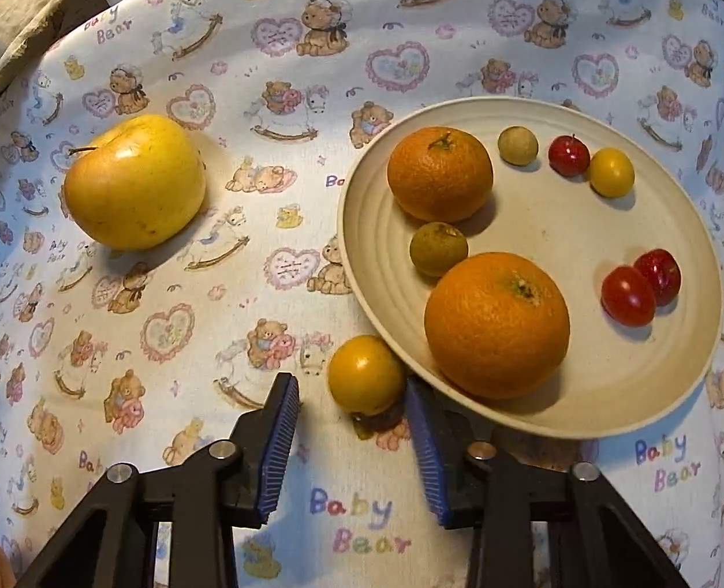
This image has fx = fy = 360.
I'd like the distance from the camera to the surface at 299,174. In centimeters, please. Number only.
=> 21.0
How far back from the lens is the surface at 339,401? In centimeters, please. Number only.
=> 11.9
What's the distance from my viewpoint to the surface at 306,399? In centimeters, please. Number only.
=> 13.7
